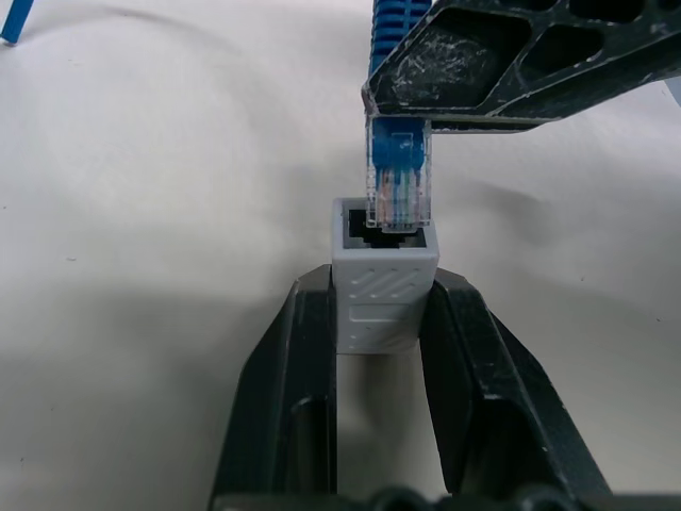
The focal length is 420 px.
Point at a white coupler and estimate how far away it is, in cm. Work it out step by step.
Location: (382, 287)
Edges: (332, 275), (434, 275)
Size in pixels = 434 − 332 = 102 px
Real size ≈ 2.0 cm
Depth = focal length × real size / size in pixels = 420 × 2.0 / 102 = 8.2 cm
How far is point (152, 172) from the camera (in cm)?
12.4
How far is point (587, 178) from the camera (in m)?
0.14
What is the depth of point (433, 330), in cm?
8.2
